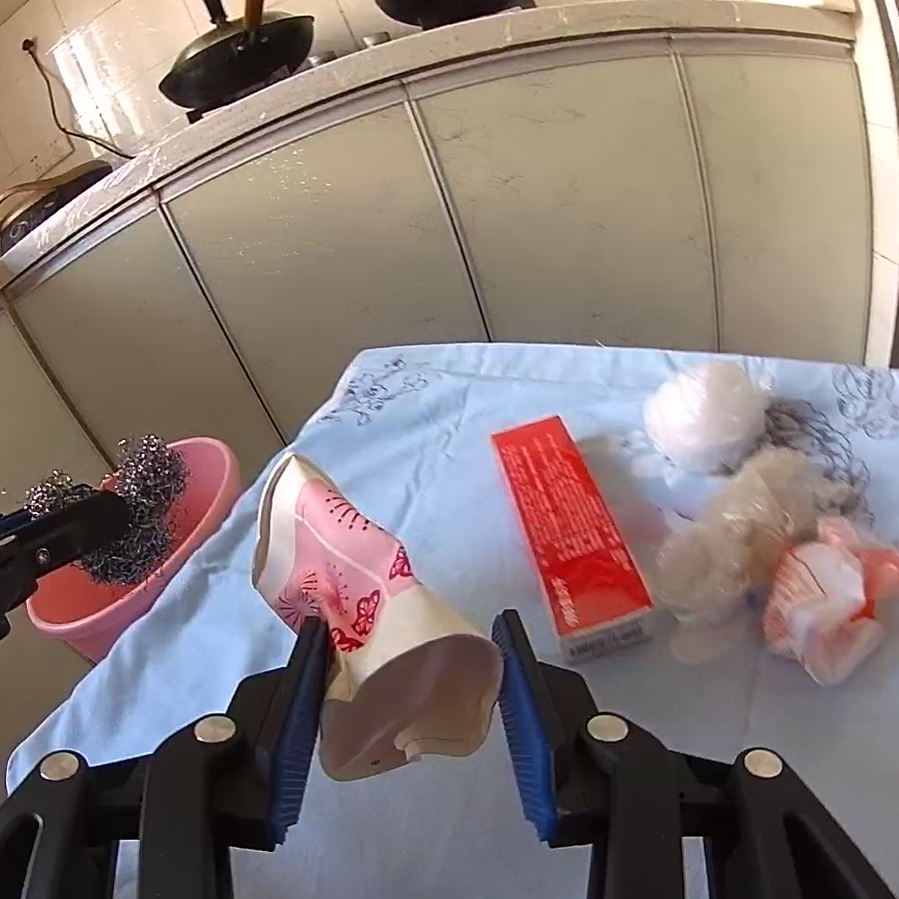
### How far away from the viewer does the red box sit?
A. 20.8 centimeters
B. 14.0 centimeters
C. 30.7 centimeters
A. 20.8 centimeters

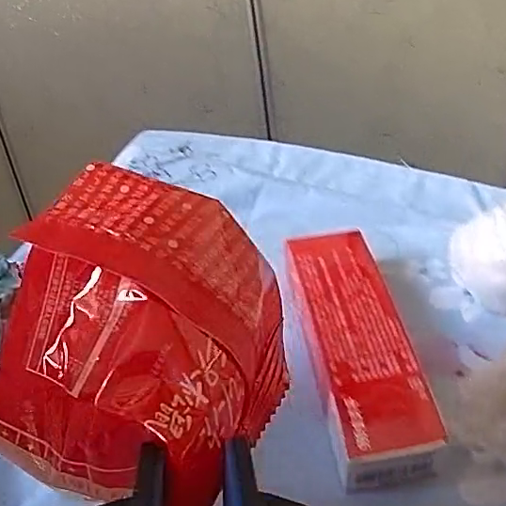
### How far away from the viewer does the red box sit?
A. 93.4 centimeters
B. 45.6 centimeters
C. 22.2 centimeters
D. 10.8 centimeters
C. 22.2 centimeters

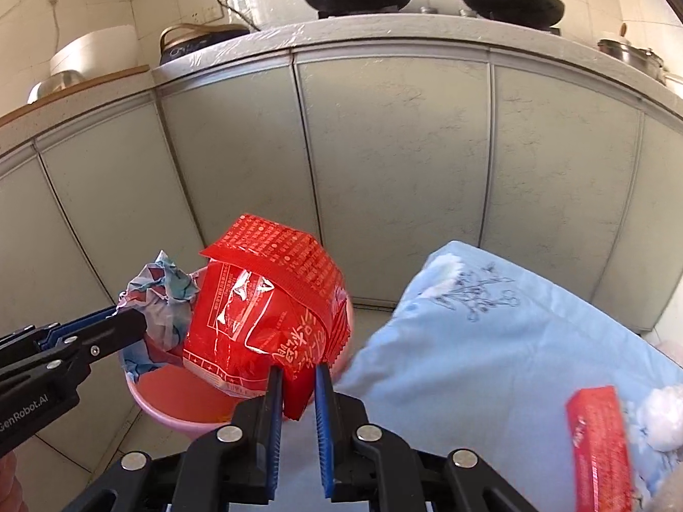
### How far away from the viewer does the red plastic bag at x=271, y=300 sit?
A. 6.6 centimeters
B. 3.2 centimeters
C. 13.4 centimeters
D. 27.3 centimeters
C. 13.4 centimeters

